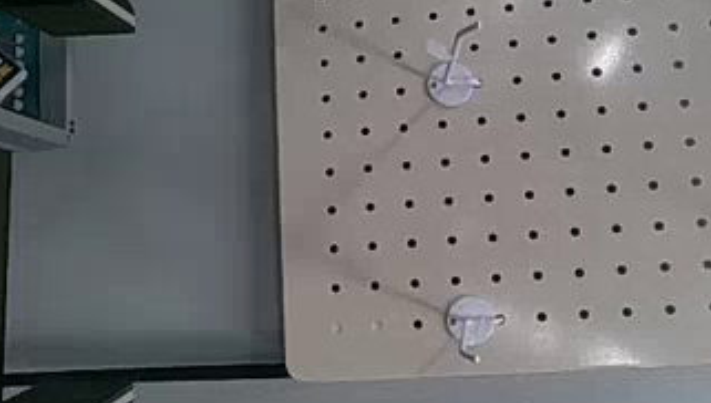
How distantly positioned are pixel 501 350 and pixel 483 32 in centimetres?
23.7

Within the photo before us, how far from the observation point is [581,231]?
335 mm

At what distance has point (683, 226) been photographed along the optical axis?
32.7 centimetres

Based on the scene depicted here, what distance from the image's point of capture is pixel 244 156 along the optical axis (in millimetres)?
407

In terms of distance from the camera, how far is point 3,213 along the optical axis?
1.402 ft

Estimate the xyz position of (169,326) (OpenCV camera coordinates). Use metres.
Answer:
(-0.154, 0.104, 0.397)

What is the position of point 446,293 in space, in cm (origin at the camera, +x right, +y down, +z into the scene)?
(6.5, 6.6, 34.2)

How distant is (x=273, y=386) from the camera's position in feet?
1.239

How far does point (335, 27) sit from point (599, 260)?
0.264 metres

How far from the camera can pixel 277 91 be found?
1.247 ft

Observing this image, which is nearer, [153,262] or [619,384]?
[619,384]

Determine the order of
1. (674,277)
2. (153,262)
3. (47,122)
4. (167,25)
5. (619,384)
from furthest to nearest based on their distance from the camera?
1. (167,25)
2. (153,262)
3. (619,384)
4. (674,277)
5. (47,122)

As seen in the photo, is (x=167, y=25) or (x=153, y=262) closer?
(x=153, y=262)

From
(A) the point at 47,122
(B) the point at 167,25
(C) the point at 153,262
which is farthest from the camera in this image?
(B) the point at 167,25

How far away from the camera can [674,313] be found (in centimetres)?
32.0

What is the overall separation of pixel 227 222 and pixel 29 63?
6.82 inches

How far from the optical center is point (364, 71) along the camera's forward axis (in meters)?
0.373

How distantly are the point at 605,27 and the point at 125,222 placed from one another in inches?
16.39

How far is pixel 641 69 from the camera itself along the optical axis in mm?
345

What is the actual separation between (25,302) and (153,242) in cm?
12.8

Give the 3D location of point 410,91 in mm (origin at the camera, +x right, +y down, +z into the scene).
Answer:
(42, -83, 365)

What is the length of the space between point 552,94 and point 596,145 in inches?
1.93
